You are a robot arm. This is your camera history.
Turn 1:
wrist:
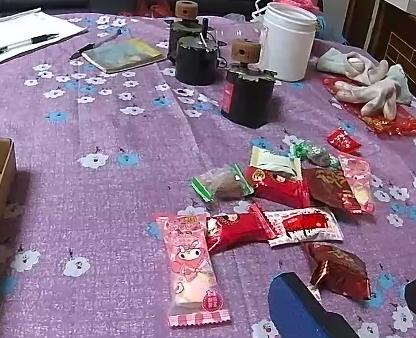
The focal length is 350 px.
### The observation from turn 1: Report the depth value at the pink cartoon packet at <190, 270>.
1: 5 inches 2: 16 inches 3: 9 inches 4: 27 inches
3

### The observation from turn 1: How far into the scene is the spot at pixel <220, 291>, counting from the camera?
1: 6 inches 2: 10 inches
2

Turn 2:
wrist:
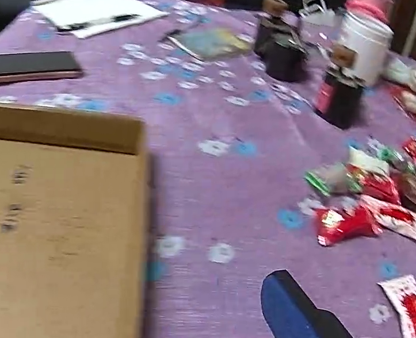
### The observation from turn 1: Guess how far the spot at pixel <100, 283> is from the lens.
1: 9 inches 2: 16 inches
1

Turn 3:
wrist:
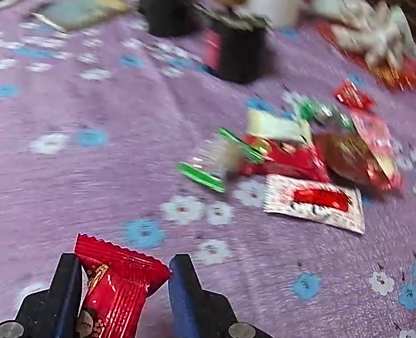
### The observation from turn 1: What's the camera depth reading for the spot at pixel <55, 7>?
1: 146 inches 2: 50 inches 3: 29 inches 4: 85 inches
2

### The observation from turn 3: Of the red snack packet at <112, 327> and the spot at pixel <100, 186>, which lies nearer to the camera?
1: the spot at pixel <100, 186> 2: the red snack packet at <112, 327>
2

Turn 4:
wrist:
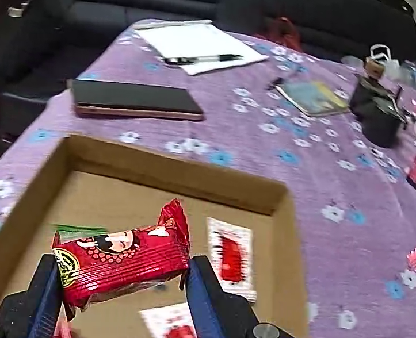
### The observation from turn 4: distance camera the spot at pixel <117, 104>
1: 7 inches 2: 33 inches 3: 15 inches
3

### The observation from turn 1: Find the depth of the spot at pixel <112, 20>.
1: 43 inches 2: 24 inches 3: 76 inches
2

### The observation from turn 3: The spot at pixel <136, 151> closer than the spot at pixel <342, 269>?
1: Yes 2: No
2

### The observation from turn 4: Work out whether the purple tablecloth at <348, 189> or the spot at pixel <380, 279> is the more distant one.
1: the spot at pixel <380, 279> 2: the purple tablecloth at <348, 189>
2

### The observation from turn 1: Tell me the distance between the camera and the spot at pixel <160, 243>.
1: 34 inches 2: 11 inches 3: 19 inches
2

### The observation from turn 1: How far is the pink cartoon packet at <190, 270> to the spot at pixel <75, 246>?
4 inches

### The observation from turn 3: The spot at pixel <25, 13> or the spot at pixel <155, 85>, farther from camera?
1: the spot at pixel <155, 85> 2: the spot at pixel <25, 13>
2

